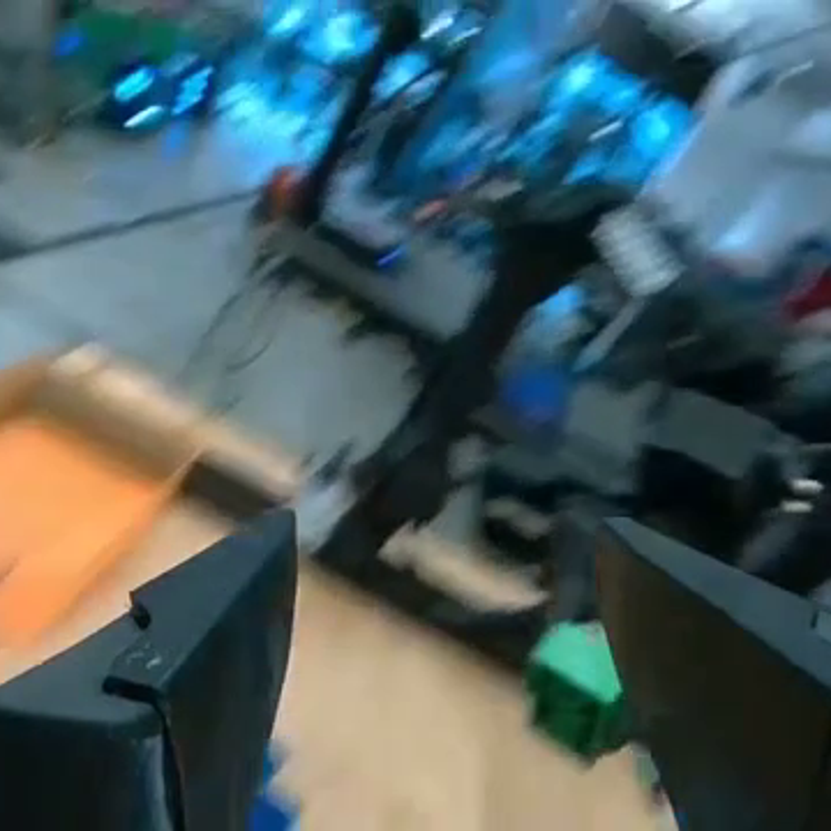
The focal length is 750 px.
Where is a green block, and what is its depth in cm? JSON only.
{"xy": [575, 691], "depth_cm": 28.9}
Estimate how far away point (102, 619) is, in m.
0.572
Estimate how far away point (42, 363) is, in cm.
71.9
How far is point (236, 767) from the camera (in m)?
0.080
